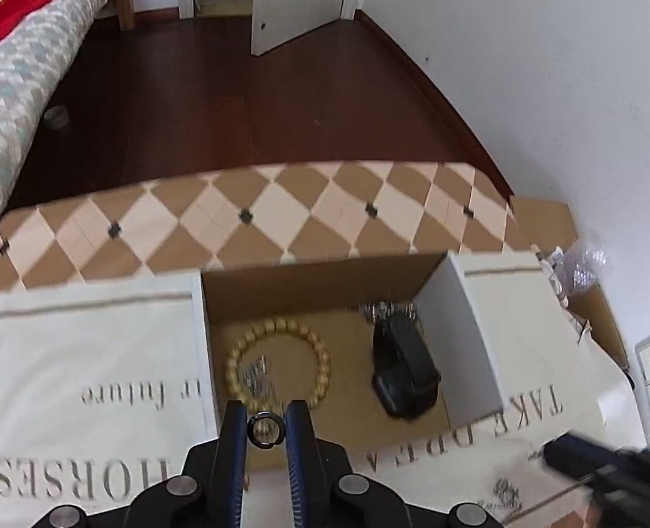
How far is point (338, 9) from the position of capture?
178.2 centimetres

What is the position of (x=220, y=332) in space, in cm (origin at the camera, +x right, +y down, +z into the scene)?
(-7.6, 5.0, 27.1)

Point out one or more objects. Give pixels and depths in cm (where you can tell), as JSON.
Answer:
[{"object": "small silver ring", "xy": [265, 429]}, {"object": "open cardboard box", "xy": [292, 287], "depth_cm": 25.9}, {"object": "black watch", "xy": [404, 371], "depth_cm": 23.9}, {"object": "checkered table", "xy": [261, 206], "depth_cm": 34.9}, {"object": "wooden bead bracelet", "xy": [313, 341]}, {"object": "silver chain", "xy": [383, 312]}]

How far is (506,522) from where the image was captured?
0.231m

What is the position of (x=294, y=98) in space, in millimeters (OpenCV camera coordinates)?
(-89, -586, 1261)

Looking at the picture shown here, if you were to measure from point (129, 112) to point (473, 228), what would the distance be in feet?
3.803

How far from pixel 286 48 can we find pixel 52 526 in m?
1.773

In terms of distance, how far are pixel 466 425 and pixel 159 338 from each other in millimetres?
249

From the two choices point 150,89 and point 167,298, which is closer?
point 167,298

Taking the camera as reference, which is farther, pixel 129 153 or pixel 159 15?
pixel 159 15

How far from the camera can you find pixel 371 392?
10.66 inches

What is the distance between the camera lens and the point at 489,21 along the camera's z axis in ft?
3.224

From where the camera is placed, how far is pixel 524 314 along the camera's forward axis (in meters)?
0.345

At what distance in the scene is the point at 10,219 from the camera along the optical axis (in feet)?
0.957

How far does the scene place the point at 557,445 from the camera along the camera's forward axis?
179mm

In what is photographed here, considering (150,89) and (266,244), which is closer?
(266,244)

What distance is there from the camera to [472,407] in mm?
240

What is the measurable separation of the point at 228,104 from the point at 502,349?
1.160 meters
